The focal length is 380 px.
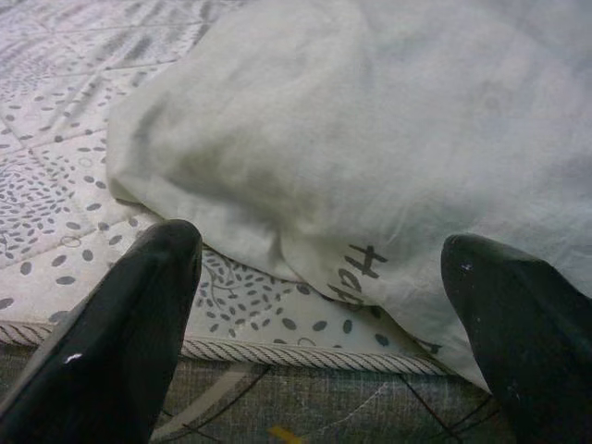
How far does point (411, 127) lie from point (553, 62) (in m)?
0.061

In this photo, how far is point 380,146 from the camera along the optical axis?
15.5 cm

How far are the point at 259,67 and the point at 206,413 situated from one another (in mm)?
178

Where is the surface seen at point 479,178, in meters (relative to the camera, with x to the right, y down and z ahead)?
(0.066, -0.017, 0.139)

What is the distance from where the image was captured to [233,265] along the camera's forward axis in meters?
0.228

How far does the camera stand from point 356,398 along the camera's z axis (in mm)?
199

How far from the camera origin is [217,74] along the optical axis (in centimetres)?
19.7

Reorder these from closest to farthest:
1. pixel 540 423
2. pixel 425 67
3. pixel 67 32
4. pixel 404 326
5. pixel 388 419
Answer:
pixel 540 423
pixel 425 67
pixel 404 326
pixel 388 419
pixel 67 32

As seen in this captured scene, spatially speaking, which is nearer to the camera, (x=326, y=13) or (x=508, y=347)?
(x=508, y=347)

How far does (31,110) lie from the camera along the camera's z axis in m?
0.306

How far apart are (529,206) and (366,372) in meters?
0.117

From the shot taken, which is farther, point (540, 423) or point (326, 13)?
point (326, 13)

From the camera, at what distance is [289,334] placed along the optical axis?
8.01 inches

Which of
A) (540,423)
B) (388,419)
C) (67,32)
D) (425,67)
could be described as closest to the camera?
(540,423)

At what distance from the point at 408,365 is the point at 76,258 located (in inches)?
7.63

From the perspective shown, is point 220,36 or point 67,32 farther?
point 67,32

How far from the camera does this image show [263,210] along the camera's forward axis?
0.676ft

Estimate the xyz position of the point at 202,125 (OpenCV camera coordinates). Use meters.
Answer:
(-0.052, -0.051, 0.196)

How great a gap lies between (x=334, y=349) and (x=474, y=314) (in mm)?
129

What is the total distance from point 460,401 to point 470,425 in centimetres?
1.8

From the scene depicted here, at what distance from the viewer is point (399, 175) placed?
0.494ft

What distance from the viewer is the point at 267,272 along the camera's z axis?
0.228 m

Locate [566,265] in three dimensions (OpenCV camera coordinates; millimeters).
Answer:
(91, 15, 129)
